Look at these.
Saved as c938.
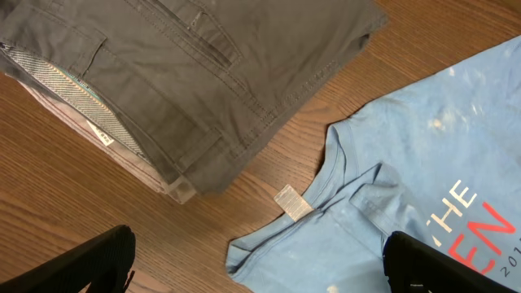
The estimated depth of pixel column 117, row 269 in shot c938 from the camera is 85 mm.
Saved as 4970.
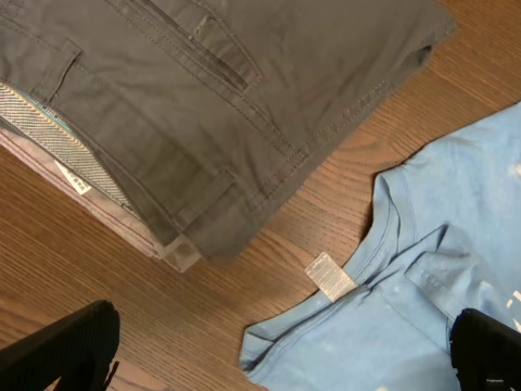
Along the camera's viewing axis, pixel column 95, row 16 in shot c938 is 245 mm out.
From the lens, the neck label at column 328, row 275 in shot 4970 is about 316 mm away.
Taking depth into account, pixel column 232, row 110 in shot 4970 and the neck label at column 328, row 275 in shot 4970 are 169 mm apart.
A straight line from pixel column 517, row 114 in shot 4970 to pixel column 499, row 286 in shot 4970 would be 167 mm long.
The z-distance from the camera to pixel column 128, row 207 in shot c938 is 307 mm.
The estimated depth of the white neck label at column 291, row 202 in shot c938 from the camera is 321 mm.
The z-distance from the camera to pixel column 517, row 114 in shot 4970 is 324 mm.
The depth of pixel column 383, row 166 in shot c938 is 329 mm.
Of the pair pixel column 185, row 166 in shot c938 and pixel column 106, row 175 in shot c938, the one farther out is pixel column 106, row 175 in shot c938.
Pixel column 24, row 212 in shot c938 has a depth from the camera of 298 mm.
